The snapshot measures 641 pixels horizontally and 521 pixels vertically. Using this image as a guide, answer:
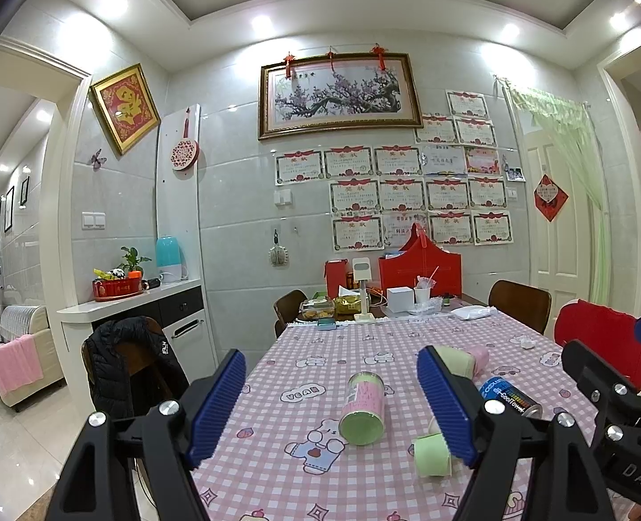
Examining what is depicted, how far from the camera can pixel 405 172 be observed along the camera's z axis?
1.448m

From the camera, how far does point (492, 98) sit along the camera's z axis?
133.0cm

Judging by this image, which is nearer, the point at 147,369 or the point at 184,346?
the point at 147,369

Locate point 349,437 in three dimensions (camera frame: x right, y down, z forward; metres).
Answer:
(0.042, 0.259, 0.343)

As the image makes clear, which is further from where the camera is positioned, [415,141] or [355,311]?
[415,141]

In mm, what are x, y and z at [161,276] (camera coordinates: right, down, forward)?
(-957, 80, 1459)

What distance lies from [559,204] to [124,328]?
3.036 metres

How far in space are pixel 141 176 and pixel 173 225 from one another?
41.6cm

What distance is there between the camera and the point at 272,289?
1580mm

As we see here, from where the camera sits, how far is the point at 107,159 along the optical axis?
3.725 feet

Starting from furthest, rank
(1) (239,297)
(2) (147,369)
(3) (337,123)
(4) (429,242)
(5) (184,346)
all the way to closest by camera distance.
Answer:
1. (1) (239,297)
2. (3) (337,123)
3. (5) (184,346)
4. (4) (429,242)
5. (2) (147,369)

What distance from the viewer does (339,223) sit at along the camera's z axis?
151.1cm

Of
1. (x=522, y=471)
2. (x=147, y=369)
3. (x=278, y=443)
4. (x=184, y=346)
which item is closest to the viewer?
(x=522, y=471)

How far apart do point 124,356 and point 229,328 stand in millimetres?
868

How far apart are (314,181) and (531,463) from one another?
1.521 metres

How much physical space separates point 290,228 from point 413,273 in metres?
0.718

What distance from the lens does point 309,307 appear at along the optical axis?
1123 millimetres

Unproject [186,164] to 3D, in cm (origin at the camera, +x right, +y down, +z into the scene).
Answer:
(-85.0, -61.9, 152.4)

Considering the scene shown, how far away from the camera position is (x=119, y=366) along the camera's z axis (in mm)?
708

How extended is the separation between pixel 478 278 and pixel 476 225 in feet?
1.015

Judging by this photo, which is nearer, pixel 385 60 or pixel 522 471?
pixel 522 471

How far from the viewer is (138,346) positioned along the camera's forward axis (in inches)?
34.09

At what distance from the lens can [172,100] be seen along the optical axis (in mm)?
1604
